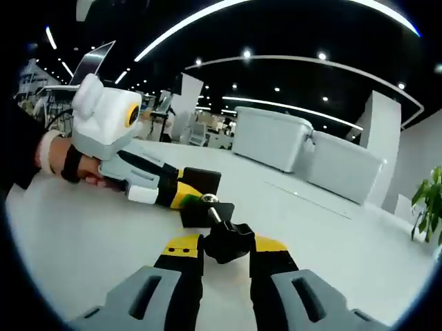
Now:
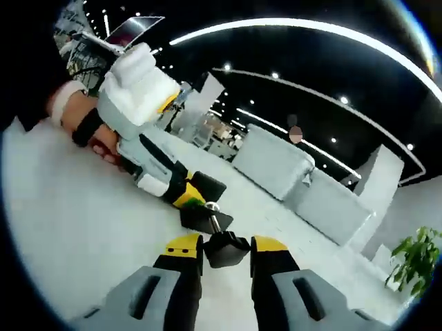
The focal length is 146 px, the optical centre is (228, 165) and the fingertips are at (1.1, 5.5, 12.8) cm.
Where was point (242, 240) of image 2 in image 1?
[242, 227]
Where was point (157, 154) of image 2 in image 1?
[142, 164]
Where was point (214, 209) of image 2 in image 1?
[212, 200]
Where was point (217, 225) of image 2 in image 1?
[216, 216]
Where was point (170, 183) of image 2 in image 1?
[159, 188]
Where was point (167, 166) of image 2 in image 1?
[153, 172]
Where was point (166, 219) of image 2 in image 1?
[166, 224]
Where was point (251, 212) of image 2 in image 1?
[260, 192]
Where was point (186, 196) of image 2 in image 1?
[180, 196]
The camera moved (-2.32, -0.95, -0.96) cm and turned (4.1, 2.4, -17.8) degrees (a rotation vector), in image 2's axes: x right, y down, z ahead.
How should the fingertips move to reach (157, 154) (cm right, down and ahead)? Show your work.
In image 1: (142, 164)
Lens distortion: too large to triangulate
Estimated depth ≈ 15.7 cm
Right of the camera ≈ -8.2 cm
Down from the camera ≈ -1.3 cm
From the fingertips = (right, down, depth) - fingertips = (-8.2, -1.3, 15.7) - (1.1, 5.5, 12.8) = (-9.3, -6.8, 2.9) cm
Between the fingers? no
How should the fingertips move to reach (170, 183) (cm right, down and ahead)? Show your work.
In image 1: (159, 188)
Lens distortion: too large to triangulate
Estimated depth ≈ 14.3 cm
Right of the camera ≈ -6.0 cm
Down from the camera ≈ 1.9 cm
From the fingertips = (right, down, depth) - fingertips = (-6.0, 1.9, 14.3) - (1.1, 5.5, 12.8) = (-7.1, -3.6, 1.5) cm
Between the fingers? no
